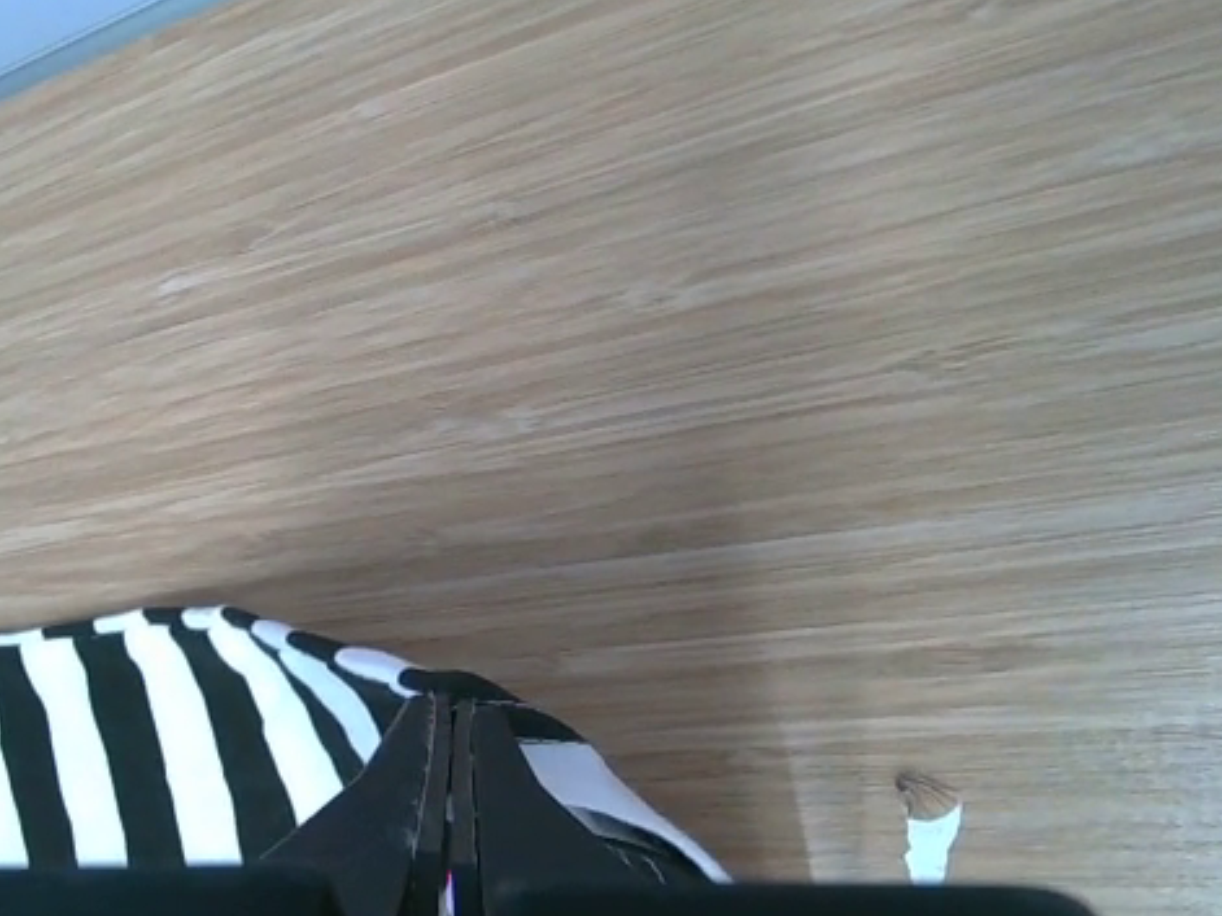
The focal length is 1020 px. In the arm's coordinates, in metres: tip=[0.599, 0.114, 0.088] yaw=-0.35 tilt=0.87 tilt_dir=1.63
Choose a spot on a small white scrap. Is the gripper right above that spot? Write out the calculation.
Small white scrap: at (930, 800)
Where the gripper would land: (590, 661)
Offset right in the picture ≈ 0.063 m
Offset up in the picture ≈ -0.021 m
Picture right, in the arm's axes = (cos(yaw), sin(yaw)) = (cos(-0.35), sin(-0.35)) = (0.939, -0.343)
Picture up, in the arm's axes = (-sin(yaw), cos(yaw)) = (0.343, 0.939)
Move = offset right × picture right + offset up × picture up = 0.063 × (0.939, -0.343) + (-0.021) × (0.343, 0.939) = (0.052, -0.041) m
New position = tip + move = (0.599, 0.114) + (0.052, -0.041) = (0.651, 0.073) m
Distance to move = √(0.052² + (-0.041)²) = 0.066 m
Lined up (within 0.02 m)? 0.066 ≥ 0.02, so no
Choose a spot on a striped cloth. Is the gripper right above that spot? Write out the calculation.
Striped cloth: at (151, 735)
Where the gripper would land: (590, 661)
Offset right in the picture ≈ -0.115 m
Offset up in the picture ≈ -0.026 m
Picture right, in the arm's axes = (cos(yaw), sin(yaw)) = (cos(-0.35), sin(-0.35)) = (0.939, -0.343)
Picture up, in the arm's axes = (-sin(yaw), cos(yaw)) = (0.343, 0.939)
Move = offset right × picture right + offset up × picture up = -0.115 × (0.939, -0.343) + (-0.026) × (0.343, 0.939) = (-0.117, 0.015) m
New position = tip + move = (0.599, 0.114) + (-0.117, 0.015) = (0.482, 0.129) m
Distance to move = √((-0.117)² + 0.015²) = 0.118 m
Lined up (within 0.02 m)? 0.118 ≥ 0.02, so no
